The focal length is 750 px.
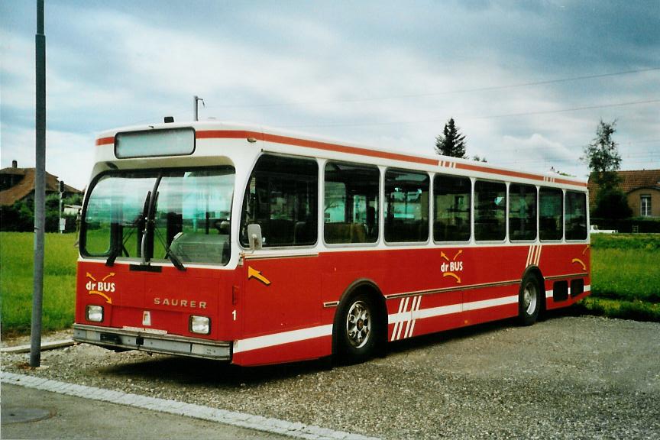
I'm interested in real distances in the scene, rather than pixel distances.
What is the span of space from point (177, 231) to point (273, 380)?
2.00 meters

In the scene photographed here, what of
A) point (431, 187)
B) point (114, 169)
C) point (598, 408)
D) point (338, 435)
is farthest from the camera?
point (431, 187)

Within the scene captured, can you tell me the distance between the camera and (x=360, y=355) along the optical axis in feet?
31.0

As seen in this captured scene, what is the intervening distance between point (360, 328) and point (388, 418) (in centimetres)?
278

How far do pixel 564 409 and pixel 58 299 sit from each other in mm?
10394

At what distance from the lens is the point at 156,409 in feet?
22.8

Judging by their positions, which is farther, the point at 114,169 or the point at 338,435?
the point at 114,169

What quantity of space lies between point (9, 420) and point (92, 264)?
2.39m

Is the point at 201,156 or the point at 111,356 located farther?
the point at 111,356

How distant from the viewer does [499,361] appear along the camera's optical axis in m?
9.93

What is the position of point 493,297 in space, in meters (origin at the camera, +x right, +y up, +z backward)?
(2.74, -1.29, -12.60)

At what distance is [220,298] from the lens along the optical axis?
7648mm

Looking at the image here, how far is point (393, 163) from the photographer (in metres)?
10.2

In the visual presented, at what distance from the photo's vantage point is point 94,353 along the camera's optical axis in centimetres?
1020

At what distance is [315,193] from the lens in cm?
880

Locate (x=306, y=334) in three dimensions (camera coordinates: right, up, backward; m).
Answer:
(-0.27, -1.31, -8.59)

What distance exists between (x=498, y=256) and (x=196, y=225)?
251 inches

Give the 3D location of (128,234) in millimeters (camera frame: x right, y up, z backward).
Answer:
(-2263, -159, -8484)

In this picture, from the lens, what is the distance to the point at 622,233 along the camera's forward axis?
64250 millimetres

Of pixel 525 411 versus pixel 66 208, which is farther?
pixel 66 208

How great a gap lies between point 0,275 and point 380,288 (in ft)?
34.2

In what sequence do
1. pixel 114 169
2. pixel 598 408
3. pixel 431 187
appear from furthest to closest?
pixel 431 187 > pixel 114 169 > pixel 598 408

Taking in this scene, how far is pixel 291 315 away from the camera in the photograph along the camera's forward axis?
8.36 m
